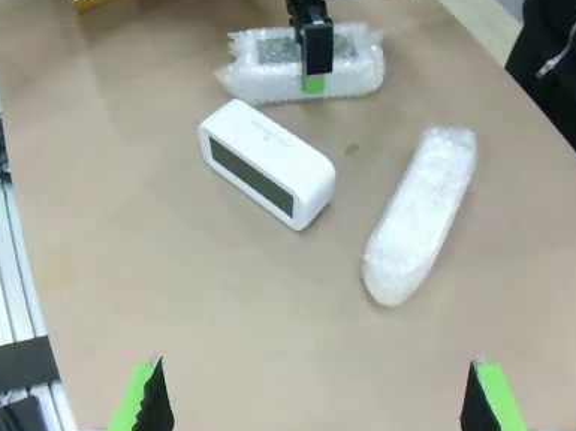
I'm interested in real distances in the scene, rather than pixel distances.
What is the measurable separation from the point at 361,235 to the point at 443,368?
150 mm

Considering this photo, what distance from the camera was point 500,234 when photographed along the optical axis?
520mm

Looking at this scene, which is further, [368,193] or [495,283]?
[368,193]

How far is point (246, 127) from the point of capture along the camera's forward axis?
0.499m

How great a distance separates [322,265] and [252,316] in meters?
0.082

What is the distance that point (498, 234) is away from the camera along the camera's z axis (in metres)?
0.520

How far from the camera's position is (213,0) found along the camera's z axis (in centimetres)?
69.8

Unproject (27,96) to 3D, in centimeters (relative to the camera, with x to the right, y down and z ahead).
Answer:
(-33.0, -15.1, 62.4)

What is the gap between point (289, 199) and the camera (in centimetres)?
48.3

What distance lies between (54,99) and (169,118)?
16.1 cm

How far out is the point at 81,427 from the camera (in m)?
0.431

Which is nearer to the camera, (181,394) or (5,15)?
(181,394)

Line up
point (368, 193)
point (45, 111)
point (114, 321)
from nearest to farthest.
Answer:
point (114, 321)
point (368, 193)
point (45, 111)

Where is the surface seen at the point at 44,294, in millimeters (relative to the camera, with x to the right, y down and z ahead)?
(-240, 77, 494)

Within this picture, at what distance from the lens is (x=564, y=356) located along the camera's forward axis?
45.4 centimetres

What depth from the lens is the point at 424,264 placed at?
0.424 metres

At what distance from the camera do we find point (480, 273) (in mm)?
499

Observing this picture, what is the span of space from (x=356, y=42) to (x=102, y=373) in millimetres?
434

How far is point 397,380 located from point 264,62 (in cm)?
35.8

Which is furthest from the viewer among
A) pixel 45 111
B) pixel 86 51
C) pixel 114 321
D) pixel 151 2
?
pixel 151 2

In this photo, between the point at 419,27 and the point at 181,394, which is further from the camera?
the point at 419,27

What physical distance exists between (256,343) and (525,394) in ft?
0.818

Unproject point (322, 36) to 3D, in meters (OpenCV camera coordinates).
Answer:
(0.033, -0.170, 0.496)
